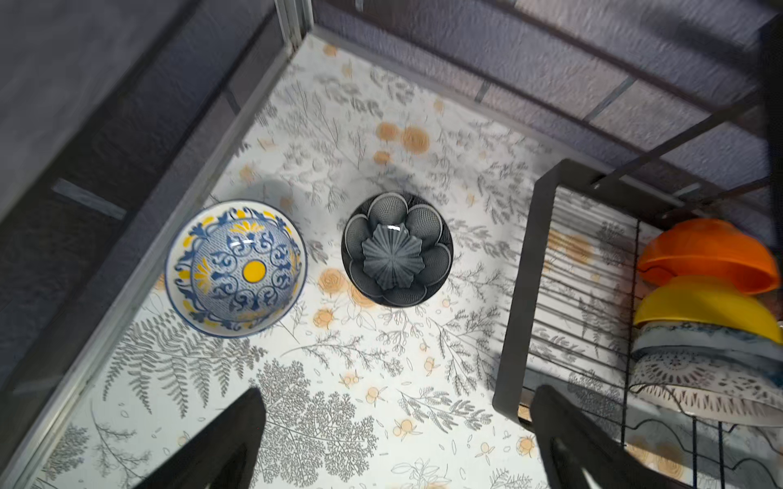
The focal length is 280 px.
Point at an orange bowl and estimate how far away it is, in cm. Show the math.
Pixel: (702, 247)
Endpoints: (708, 275), (713, 219)
Size in pixels = √((713 − 708)² + (275 − 219)²) = 56 px
Actual size ≈ 6.4 cm
Depth = focal length × actual size / size in pixels = 280 × 6.4 / 56 = 32.0 cm
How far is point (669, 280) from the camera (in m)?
0.32
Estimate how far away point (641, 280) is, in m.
0.38
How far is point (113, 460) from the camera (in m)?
0.25
